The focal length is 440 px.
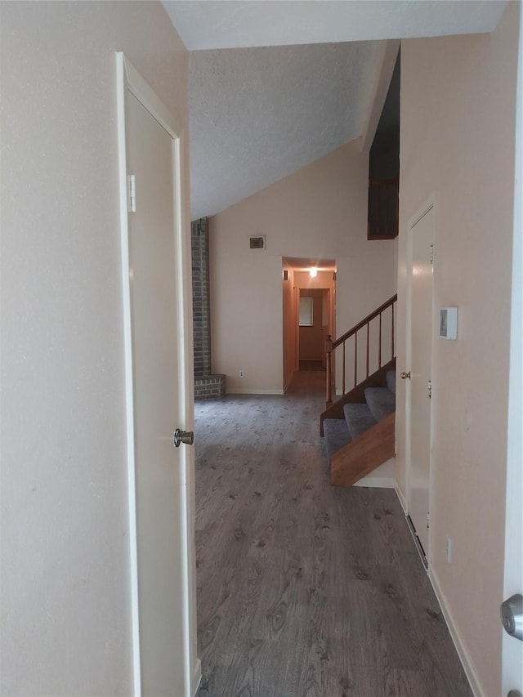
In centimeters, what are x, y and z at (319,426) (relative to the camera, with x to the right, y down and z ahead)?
(69, 92, 524)

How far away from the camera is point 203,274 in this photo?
739cm

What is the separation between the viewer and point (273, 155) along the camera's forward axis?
19.7 ft

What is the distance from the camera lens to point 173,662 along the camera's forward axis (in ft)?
4.67

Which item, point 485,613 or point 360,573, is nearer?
point 485,613

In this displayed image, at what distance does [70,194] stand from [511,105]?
1.29 meters

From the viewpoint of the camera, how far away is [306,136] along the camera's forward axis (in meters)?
5.88

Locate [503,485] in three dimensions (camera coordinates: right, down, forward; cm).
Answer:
(76, 43, 139)

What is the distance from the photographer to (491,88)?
1482 millimetres

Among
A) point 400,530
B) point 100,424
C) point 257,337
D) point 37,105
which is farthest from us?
point 257,337

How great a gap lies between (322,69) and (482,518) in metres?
4.48

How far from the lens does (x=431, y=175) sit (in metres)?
2.38

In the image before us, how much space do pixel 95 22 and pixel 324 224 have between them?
6688 millimetres

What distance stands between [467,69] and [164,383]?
5.50ft

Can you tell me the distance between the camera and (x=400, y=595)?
2.25m

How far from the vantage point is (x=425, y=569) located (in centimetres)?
247

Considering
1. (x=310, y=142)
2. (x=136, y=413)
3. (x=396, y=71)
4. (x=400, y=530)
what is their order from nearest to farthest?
(x=136, y=413), (x=400, y=530), (x=396, y=71), (x=310, y=142)

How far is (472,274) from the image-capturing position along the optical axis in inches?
66.3

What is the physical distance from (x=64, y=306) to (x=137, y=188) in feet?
1.58

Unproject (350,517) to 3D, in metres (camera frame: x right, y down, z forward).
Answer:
(0.63, 1.20, 3.12)

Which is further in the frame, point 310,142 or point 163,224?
point 310,142

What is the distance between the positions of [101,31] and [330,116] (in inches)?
213

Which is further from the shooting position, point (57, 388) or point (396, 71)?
point (396, 71)
